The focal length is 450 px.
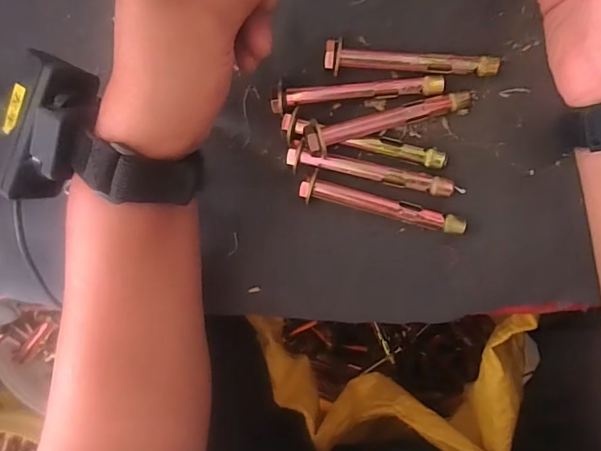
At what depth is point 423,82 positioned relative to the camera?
0.274 m

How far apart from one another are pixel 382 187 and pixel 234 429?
31.9 cm

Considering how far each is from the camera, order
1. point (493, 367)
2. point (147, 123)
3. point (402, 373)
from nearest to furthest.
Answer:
point (147, 123) → point (493, 367) → point (402, 373)

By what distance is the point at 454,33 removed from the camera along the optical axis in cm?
27.2

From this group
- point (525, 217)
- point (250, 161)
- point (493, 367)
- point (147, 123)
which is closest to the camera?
point (147, 123)

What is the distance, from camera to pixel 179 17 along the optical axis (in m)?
0.188

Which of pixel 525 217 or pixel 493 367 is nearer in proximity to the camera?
pixel 525 217

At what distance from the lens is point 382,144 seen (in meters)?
0.277

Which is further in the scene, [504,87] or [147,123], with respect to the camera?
[504,87]

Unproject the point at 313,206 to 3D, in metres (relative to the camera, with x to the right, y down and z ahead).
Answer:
(0.009, -0.012, 0.295)

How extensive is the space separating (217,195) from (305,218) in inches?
2.37

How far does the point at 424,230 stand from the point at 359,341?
1.024ft

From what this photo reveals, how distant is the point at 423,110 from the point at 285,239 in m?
0.120

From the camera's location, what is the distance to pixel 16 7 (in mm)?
324

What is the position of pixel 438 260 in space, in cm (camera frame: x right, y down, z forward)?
(8.9, 2.3, 28.7)

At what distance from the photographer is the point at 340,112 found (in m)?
0.287

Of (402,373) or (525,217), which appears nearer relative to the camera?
(525,217)

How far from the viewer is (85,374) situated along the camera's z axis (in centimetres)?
23.3

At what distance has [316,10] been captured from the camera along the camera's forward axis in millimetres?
280

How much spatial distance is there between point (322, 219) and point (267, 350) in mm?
166

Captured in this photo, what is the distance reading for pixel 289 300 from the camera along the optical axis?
30.1cm

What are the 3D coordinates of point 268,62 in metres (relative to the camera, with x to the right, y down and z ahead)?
(-0.021, -0.106, 0.288)

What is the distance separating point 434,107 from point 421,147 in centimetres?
2.5
